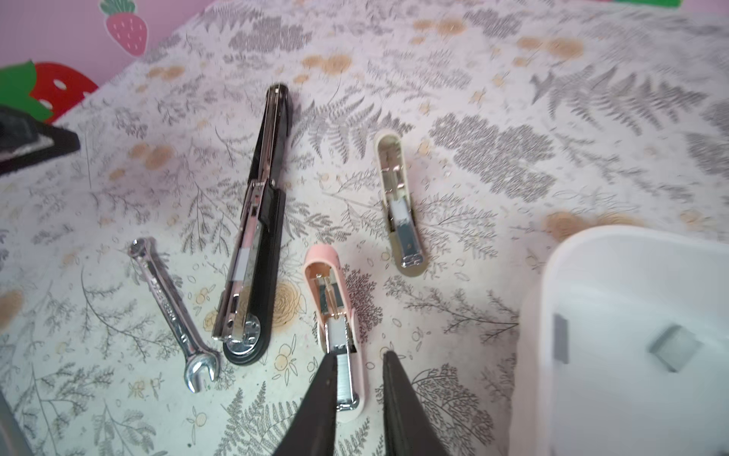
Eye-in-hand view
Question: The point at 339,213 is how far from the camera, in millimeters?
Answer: 254 mm.

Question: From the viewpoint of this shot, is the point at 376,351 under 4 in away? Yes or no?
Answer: No.

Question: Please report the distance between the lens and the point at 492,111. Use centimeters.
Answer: 28.6 cm.

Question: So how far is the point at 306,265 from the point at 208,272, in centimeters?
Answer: 14.4 cm.

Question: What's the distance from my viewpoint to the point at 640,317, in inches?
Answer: 7.0 in.

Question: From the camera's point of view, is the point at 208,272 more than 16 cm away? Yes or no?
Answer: Yes.

